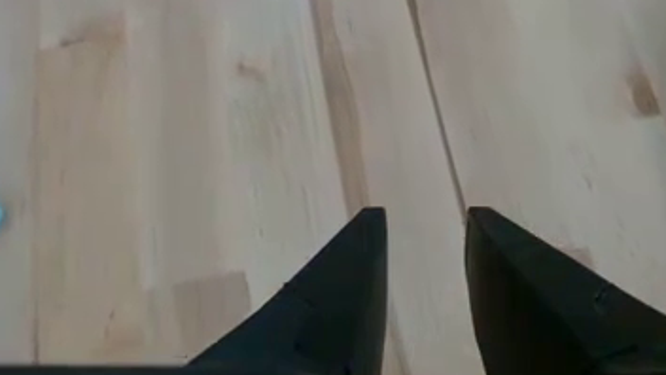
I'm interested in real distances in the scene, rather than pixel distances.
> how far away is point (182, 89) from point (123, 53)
Around 0.04 meters.
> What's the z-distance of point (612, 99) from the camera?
Around 0.24 meters.
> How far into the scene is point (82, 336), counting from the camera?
Around 0.26 meters.
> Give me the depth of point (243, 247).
Around 0.25 meters.
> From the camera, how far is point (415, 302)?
Around 0.23 meters.
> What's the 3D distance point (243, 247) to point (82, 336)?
Around 0.07 meters.
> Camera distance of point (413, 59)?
Around 0.26 meters.
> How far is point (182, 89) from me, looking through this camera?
Around 0.28 meters.
